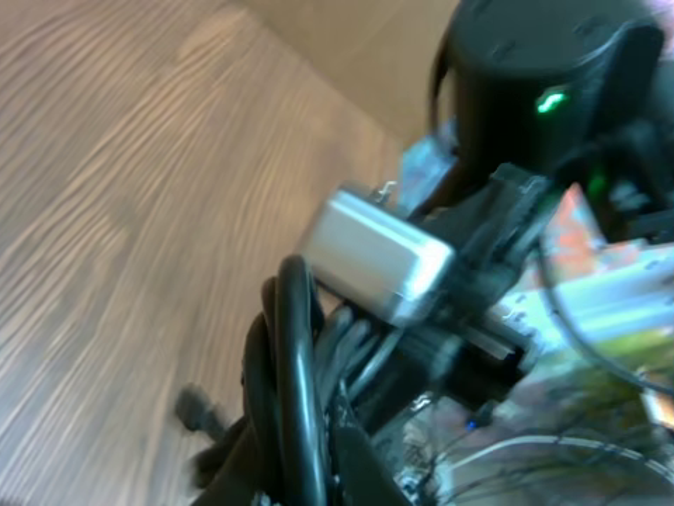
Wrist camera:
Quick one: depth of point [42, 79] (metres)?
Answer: approx. 0.446 m
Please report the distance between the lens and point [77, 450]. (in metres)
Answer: approx. 0.321 m
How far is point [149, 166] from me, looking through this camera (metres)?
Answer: approx. 0.485 m
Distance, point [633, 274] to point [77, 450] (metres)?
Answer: approx. 0.466 m
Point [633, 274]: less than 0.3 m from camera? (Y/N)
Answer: N
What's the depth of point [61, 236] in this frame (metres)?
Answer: approx. 0.385 m
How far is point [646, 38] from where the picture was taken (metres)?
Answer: approx. 0.167 m
